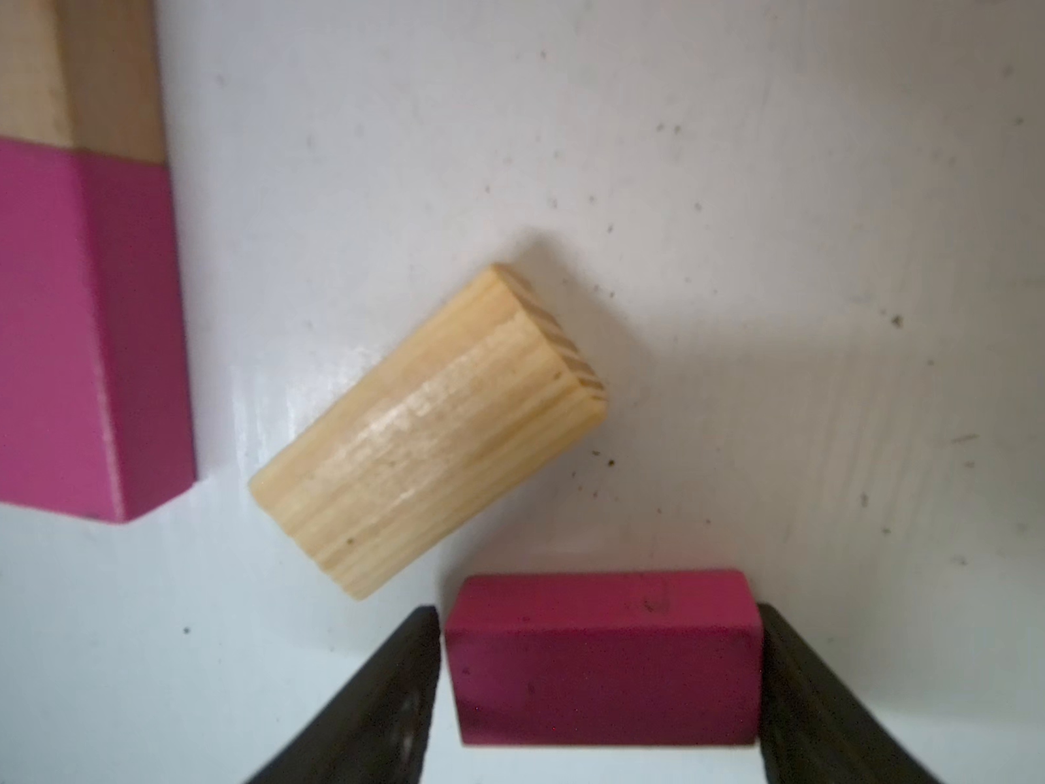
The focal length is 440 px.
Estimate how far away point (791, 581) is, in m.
0.104
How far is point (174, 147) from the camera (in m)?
0.080
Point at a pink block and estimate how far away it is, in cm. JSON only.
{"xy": [592, 660], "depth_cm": 8.4}
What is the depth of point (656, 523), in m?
0.100
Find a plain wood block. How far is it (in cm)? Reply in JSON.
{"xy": [483, 396], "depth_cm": 7.3}
